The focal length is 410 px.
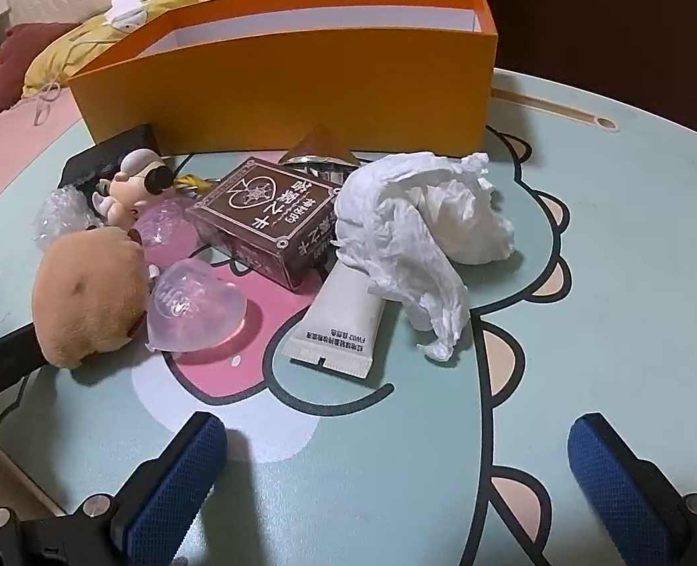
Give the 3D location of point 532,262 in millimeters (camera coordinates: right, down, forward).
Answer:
(69, -8, 144)

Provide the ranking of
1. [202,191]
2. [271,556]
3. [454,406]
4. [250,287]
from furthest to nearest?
[202,191]
[250,287]
[454,406]
[271,556]

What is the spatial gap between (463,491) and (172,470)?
74 millimetres

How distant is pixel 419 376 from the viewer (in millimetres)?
119

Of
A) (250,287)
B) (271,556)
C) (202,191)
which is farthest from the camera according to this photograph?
(202,191)

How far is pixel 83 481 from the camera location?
0.103 metres

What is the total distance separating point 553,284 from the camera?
0.136 meters

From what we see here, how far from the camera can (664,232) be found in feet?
0.488

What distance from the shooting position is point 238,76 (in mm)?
173

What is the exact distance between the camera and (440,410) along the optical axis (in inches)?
4.39

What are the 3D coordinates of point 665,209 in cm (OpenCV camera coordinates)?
(15.8, -4.0, 15.9)

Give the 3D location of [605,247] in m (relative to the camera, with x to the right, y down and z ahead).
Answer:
(0.106, -0.016, 0.146)

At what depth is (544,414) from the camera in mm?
106

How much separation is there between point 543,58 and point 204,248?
2.399 feet

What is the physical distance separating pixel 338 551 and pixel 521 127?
22.3cm

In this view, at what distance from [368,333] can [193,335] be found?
5.7 cm

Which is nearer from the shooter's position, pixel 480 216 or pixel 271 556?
pixel 271 556

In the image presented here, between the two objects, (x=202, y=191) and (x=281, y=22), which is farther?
(x=281, y=22)

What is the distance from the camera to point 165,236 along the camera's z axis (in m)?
0.150

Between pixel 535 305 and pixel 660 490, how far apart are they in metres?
0.082

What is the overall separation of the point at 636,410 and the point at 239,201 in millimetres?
157

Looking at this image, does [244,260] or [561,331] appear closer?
[561,331]

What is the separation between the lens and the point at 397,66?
0.507 feet
